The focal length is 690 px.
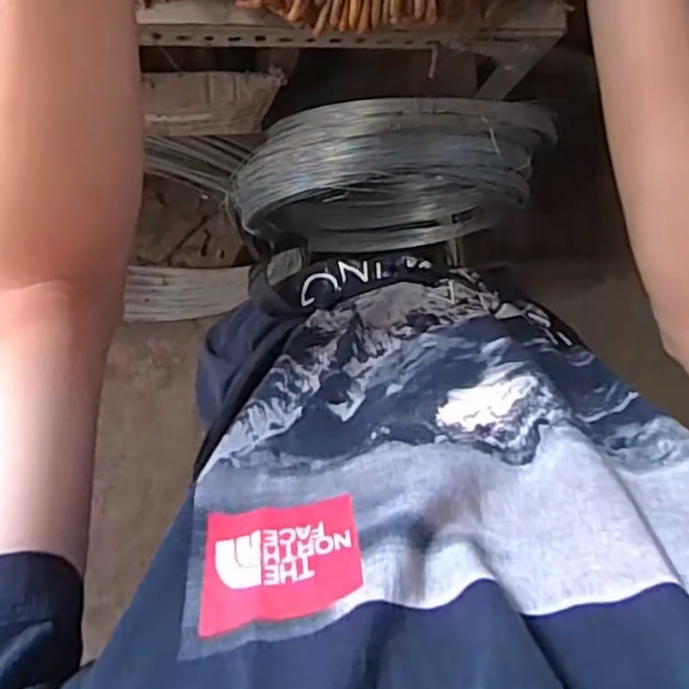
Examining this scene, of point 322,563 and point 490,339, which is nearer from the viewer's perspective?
point 322,563

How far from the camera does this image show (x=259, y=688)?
0.213 metres

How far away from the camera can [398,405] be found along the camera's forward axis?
33.5 centimetres

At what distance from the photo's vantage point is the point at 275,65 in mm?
625

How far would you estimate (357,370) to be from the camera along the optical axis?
367mm

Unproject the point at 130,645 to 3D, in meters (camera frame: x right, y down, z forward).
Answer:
(-0.058, 0.079, 0.227)

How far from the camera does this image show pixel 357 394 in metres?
0.352

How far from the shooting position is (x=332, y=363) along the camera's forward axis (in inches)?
14.34

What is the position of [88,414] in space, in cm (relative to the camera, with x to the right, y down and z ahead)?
(-10.9, 2.4, 32.4)

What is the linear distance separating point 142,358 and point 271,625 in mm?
1307

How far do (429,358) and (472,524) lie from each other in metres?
0.118

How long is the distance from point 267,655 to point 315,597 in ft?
0.071

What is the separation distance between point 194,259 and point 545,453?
4.106ft

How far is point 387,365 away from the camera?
371 millimetres

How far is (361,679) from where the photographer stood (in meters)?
0.209

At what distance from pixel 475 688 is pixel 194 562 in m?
0.098

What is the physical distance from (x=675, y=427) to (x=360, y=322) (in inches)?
6.75

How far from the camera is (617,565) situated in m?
0.242

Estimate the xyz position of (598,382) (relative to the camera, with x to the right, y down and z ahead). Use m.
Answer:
(0.141, 0.016, 0.384)
